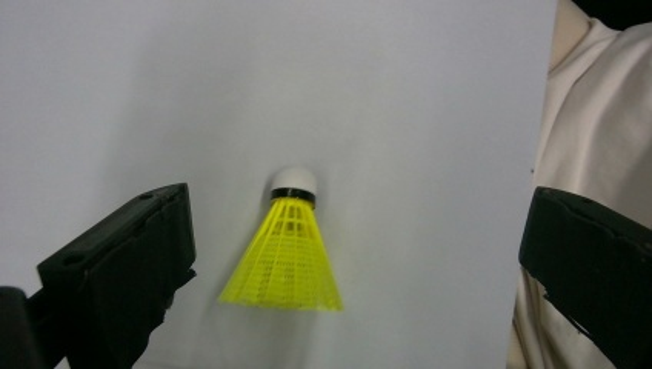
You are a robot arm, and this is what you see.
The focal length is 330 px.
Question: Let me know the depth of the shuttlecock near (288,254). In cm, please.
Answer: 16.3 cm

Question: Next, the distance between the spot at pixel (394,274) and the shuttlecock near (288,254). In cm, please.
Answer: 8.1 cm

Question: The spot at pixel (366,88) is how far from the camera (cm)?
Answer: 22.1 cm

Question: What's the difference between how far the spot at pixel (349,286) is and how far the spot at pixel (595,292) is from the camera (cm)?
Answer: 13.7 cm

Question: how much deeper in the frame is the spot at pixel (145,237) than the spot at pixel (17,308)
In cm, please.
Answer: 2.3 cm

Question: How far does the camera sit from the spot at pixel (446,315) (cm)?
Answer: 21.0 cm

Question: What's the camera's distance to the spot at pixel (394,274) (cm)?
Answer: 21.0 cm

